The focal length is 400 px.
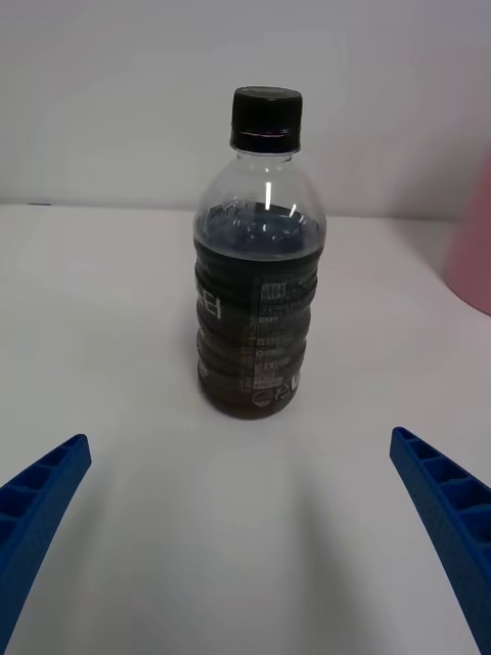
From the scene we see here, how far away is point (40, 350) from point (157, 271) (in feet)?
0.47

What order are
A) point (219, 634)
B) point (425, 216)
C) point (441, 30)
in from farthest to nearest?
1. point (425, 216)
2. point (441, 30)
3. point (219, 634)

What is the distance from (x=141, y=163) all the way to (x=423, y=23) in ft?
1.09

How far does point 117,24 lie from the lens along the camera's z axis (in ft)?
1.31

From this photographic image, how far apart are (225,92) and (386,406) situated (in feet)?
1.22

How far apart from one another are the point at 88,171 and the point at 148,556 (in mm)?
449

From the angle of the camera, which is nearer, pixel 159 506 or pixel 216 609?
pixel 216 609

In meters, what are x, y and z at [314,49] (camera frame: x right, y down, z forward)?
(0.073, -0.289, 0.411)

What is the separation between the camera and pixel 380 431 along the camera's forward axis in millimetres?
255

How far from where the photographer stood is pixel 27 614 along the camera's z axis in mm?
169

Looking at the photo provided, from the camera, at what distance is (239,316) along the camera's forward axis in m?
0.21

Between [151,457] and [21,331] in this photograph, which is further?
[21,331]

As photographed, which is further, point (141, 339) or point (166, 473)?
point (141, 339)

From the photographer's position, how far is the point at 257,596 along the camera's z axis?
6.99 inches

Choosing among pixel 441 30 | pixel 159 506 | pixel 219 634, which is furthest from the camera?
pixel 441 30

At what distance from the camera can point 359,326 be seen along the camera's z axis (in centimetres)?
34.8

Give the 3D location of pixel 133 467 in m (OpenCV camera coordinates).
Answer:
(-0.062, 0.078, 0.226)

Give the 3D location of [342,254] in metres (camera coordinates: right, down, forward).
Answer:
(0.110, -0.085, 0.452)

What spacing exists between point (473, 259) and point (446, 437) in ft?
0.64

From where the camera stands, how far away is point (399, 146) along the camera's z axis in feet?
1.55

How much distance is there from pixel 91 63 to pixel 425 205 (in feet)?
1.39

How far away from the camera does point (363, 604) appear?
17.7 cm

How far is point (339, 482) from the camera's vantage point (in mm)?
223
